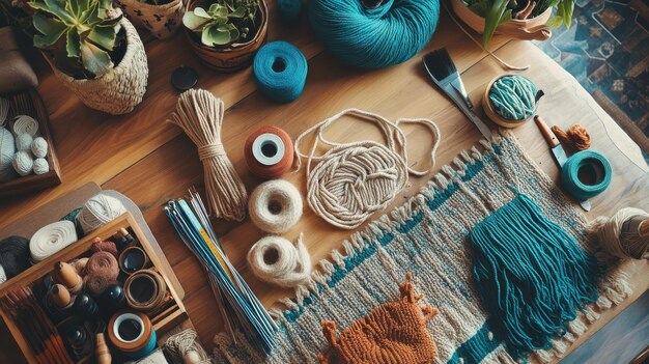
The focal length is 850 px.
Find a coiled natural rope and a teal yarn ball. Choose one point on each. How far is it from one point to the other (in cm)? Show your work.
Coiled natural rope: pixel (358, 170), depth: about 99.9 cm
Teal yarn ball: pixel (280, 71), depth: about 101.2 cm
Offset across the image: about 15.1 cm
Depth offset = 101.2 - 99.9 = 1.3 cm
Total distance = sqrt(offset across the image^2 + depth offset^2) = sqrt(15.1^2 + 1.3^2) = 15.2 cm
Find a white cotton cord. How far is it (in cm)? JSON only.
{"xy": [280, 261], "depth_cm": 93.9}
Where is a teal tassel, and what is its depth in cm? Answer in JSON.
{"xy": [531, 276], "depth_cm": 97.2}
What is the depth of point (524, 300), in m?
0.968
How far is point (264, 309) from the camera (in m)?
0.957
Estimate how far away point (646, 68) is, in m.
1.285
